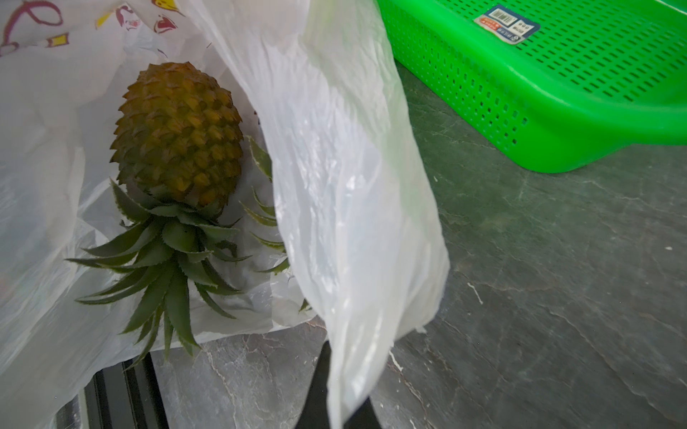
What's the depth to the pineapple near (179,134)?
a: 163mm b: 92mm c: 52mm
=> a
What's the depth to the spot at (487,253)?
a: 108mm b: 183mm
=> b
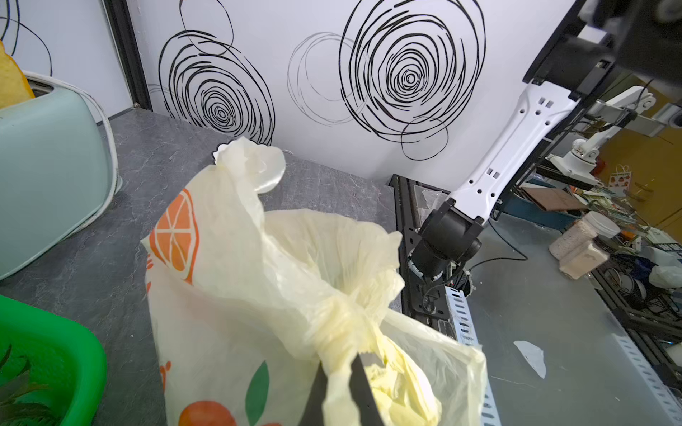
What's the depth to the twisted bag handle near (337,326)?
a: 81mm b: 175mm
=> a
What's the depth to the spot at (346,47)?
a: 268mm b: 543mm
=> b
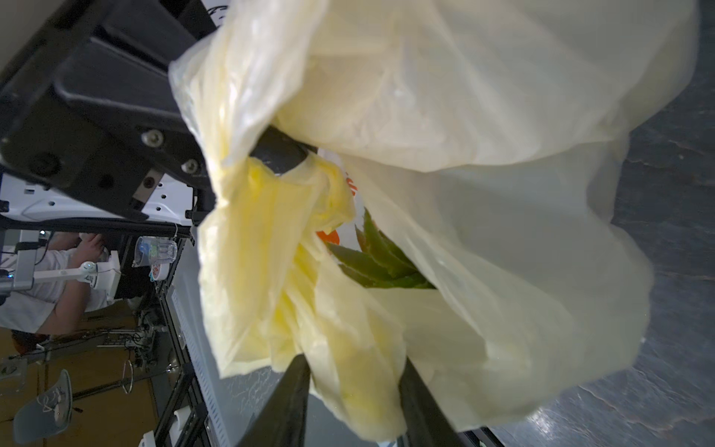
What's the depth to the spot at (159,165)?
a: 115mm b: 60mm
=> a
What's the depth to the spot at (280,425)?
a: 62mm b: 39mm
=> a
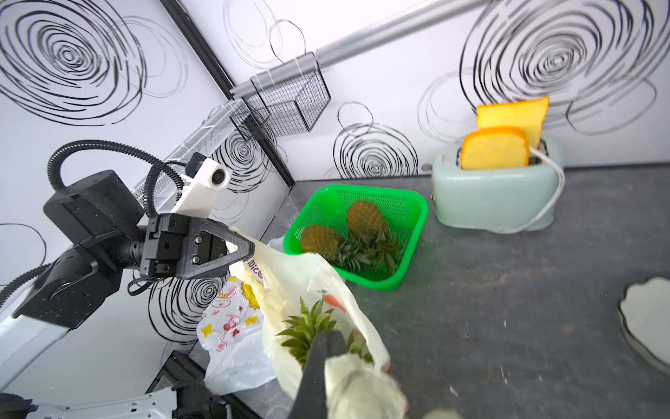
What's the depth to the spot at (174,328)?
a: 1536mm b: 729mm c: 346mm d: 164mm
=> b
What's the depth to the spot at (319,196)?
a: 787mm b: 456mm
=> a
